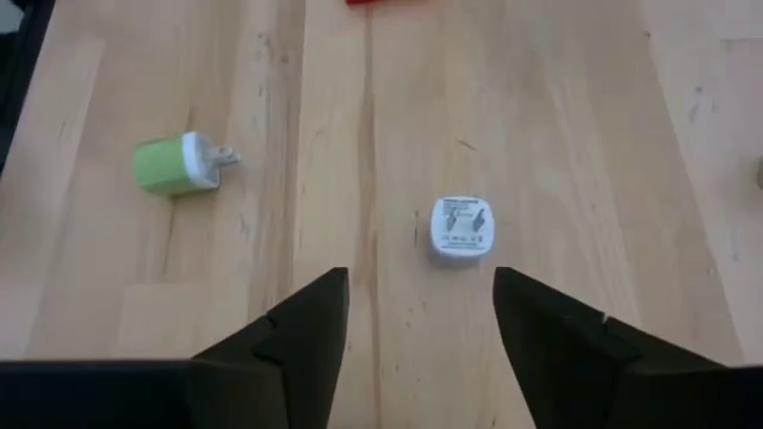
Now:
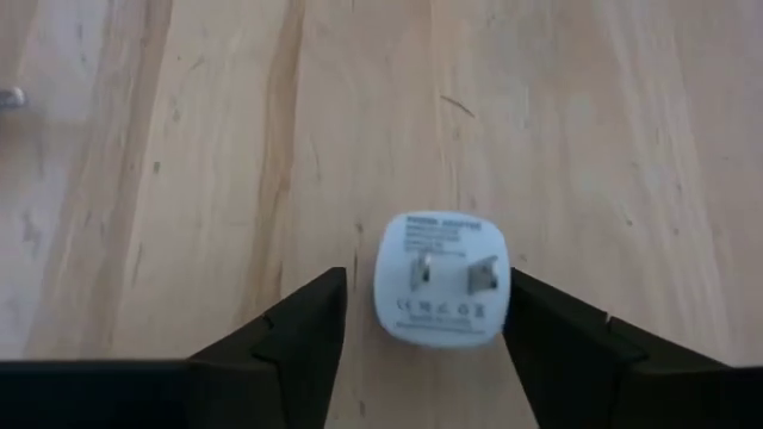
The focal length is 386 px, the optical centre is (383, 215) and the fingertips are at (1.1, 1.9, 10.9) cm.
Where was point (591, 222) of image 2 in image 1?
[543, 202]
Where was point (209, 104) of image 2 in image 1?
[327, 155]
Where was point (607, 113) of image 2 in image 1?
[551, 141]
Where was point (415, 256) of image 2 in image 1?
[448, 216]
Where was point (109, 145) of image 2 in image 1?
[276, 180]
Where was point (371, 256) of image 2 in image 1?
[425, 222]
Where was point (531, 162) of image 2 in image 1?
[508, 172]
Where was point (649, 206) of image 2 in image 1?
[576, 192]
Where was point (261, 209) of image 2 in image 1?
[362, 207]
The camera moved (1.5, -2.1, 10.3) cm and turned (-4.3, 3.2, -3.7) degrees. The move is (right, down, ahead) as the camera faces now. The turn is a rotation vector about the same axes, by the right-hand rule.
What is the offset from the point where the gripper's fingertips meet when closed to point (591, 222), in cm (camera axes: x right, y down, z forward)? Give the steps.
In image 1: (543, 202)
Lens distortion: small
Without the rotation = (543, 202) rotated by (4.3, -3.2, 3.7) degrees = (520, 183)
Shift in x = 520 - 591 = -71 px
Pixels from centre = 520 - 383 = 137 px
Depth = (focal length * move right - pixels from centre * move ahead) / shift = (386 * 1.5 - 137 * 10.3) / (-71) = (579 - 1411.1) / (-71) = -832.1 / (-71) = 11.7 cm
Right of the camera = (x - centre x) * depth / focal length = (591 - 383) * 11.7 / 386 = 6.3 cm
Down from the camera = (y - centre y) * depth / focal length = (222 - 215) * 11.7 / 386 = 0.2 cm
Offset = (right, down, depth) - fingertips = (6.3, 0.2, 11.7) - (1.1, 1.9, 10.9) = (5.2, -1.7, 0.8) cm
Would closing now pinch that exact spot? no
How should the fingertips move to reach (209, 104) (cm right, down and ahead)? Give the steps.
In image 1: (327, 155)
Lens distortion: small
Without the rotation = (327, 155) rotated by (4.3, -3.2, 3.7) degrees = (309, 120)
Shift in x = 309 - 209 = 100 px
Pixels from centre = 309 - 383 = -74 px
Depth = (focal length * move right - pixels from centre * move ahead) / shift = (386 * 1.5 - (-74) * 10.3) / 100 = (579 - (-762.2)) / 100 = 1341.2 / 100 = 13.4 cm
Right of the camera = (x - centre x) * depth / focal length = (209 - 383) * 13.4 / 386 = -6.0 cm
Down from the camera = (y - centre y) * depth / focal length = (104 - 215) * 13.4 / 386 = -3.9 cm
Offset = (right, down, depth) - fingertips = (-6.0, -3.9, 13.4) - (1.1, 1.9, 10.9) = (-7.1, -5.8, 2.5) cm
Would closing now pinch that exact spot? no
